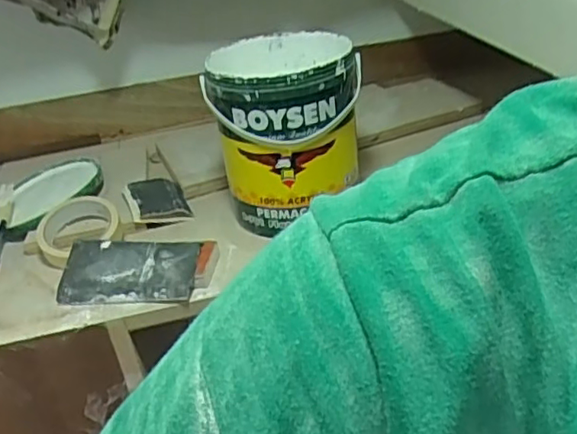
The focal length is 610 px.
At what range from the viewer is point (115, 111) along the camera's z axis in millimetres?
901

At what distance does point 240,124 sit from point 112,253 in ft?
0.64

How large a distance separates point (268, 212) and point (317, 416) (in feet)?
1.73

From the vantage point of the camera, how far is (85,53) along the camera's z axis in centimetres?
77.9

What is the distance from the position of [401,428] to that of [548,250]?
7.0cm

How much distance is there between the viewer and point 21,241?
0.72 metres

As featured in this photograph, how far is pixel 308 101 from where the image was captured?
25.04 inches

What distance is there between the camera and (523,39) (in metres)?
0.69

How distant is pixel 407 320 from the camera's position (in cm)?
17.8

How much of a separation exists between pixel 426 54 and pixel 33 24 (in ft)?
2.17

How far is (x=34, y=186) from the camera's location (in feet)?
2.63

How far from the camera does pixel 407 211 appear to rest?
193 mm

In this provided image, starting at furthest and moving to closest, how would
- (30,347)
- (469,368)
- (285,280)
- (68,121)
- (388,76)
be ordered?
1. (388,76)
2. (68,121)
3. (30,347)
4. (285,280)
5. (469,368)

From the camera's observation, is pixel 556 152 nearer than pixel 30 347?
Yes

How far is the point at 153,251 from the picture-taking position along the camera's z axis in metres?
0.66

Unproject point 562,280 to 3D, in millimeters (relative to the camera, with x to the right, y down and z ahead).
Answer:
(83, 19, 184)

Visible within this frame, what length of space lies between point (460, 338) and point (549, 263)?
0.127 ft

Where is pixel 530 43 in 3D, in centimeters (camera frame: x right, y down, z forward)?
(27.5, -19.6, 69.2)

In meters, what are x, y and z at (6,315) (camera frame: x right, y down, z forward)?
(-0.293, 0.102, 0.634)

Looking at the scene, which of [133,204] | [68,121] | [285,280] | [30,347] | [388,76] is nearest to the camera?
[285,280]

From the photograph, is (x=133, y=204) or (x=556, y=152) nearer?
(x=556, y=152)

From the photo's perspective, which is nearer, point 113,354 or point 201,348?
point 201,348

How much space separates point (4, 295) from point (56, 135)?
0.33 meters
